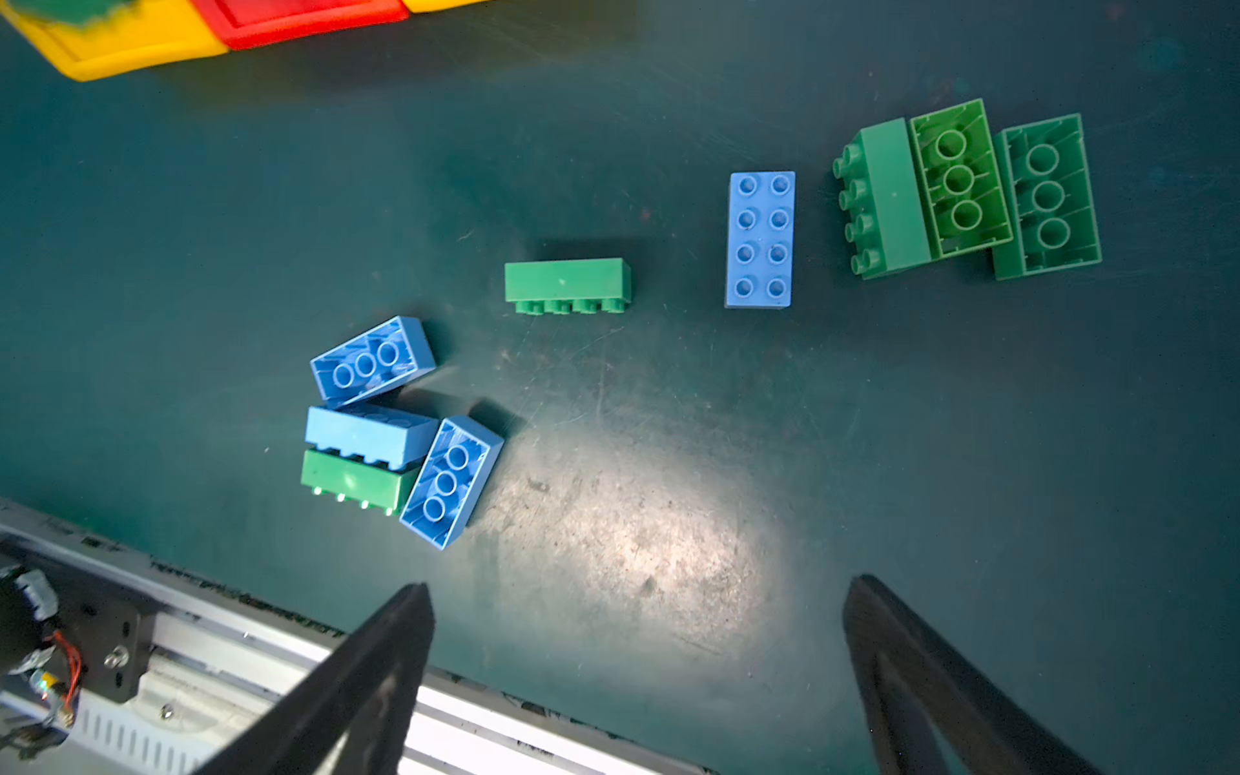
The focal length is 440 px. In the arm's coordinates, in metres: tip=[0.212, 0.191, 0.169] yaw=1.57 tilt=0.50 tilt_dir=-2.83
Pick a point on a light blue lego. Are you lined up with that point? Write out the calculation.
Light blue lego: pixel (381, 359)
Where the gripper would land: (663, 459)
Error right in the image ≈ -0.161 m
Error up in the image ≈ 0.054 m
Image right, in the arm's axes = (cos(yaw), sin(yaw)) = (cos(1.57), sin(1.57)) = (0.001, 1.000)
Image up, in the arm's axes = (-sin(yaw), cos(yaw)) = (-1.000, 0.001)
Move = error right * image right + error up * image up = -0.161 * (0.001, 1.000) + 0.054 * (-1.000, 0.001) = (-0.054, -0.161) m
New position = tip + move = (0.212, 0.191) + (-0.054, -0.161) = (0.158, 0.030) m
Length of the move = sqrt((-0.054)^2 + (-0.161)^2) = 0.170 m
Lined up (within 0.02 m)? 0.170 >= 0.02, so no
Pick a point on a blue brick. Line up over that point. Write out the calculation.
Blue brick: pixel (764, 192)
Where the gripper would land: (663, 459)
Error right in the image ≈ 0.053 m
Error up in the image ≈ 0.132 m
Image right, in the arm's axes = (cos(yaw), sin(yaw)) = (cos(1.57), sin(1.57)) = (0.001, 1.000)
Image up, in the arm's axes = (-sin(yaw), cos(yaw)) = (-1.000, 0.001)
Move = error right * image right + error up * image up = 0.053 * (0.001, 1.000) + 0.132 * (-1.000, 0.001) = (-0.132, 0.053) m
New position = tip + move = (0.212, 0.191) + (-0.132, 0.053) = (0.080, 0.244) m
Length of the move = sqrt((-0.132)^2 + 0.053^2) = 0.142 m
Lined up before moving (within 0.02 m)? 0.142 >= 0.02, so no
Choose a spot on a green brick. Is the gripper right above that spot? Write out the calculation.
Green brick: pixel (1043, 168)
Where the gripper would land: (663, 459)
Error right in the image ≈ 0.180 m
Error up in the image ≈ 0.135 m
Image right, in the arm's axes = (cos(yaw), sin(yaw)) = (cos(1.57), sin(1.57)) = (0.001, 1.000)
Image up, in the arm's axes = (-sin(yaw), cos(yaw)) = (-1.000, 0.001)
Move = error right * image right + error up * image up = 0.180 * (0.001, 1.000) + 0.135 * (-1.000, 0.001) = (-0.135, 0.180) m
New position = tip + move = (0.212, 0.191) + (-0.135, 0.180) = (0.077, 0.371) m
Length of the move = sqrt((-0.135)^2 + 0.180^2) = 0.225 m
Lined up (within 0.02 m)? 0.225 >= 0.02, so no
